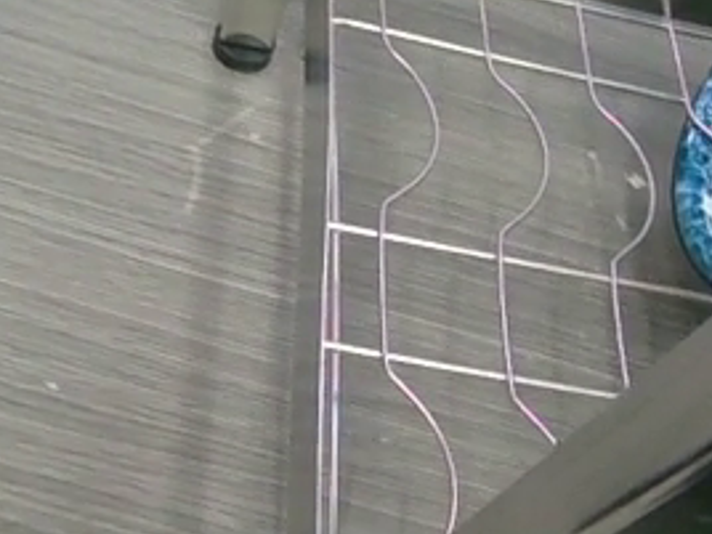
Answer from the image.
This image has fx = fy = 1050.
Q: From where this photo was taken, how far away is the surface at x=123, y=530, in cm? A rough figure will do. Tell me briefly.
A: Measured from the camera, the surface at x=123, y=530 is 29 centimetres away.
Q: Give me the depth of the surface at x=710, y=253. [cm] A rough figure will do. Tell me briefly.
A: The surface at x=710, y=253 appears at a camera distance of 37 centimetres.
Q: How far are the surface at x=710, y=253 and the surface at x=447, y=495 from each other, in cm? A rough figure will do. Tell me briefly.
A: From the surface at x=710, y=253 to the surface at x=447, y=495 it is 13 centimetres.
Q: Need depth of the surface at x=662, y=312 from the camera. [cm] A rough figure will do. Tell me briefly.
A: The surface at x=662, y=312 has a depth from the camera of 40 centimetres.
